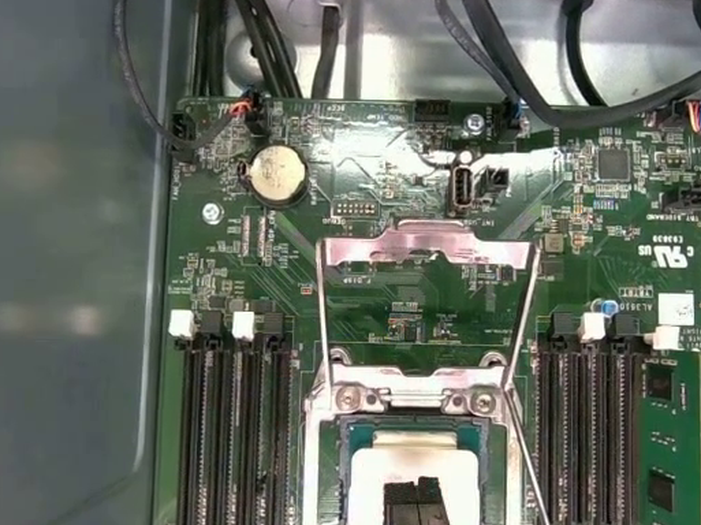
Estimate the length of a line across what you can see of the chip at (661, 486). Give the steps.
Actual size ≈ 1.1 cm
Endpoints: (661, 473), (661, 507)
Size in the image = 507 - 473 = 34 px
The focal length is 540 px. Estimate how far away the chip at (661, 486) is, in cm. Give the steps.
Distance from the camera = focal length · actual size / size in the image = 540 · 1.1 / 34 = 17.5 cm
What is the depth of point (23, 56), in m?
0.12
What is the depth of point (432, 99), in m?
0.21
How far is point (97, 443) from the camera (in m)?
0.16
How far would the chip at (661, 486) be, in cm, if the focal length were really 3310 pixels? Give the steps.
Distance from the camera = focal length · actual size / size in the image = 3310 · 1.1 / 34 = 107.1 cm
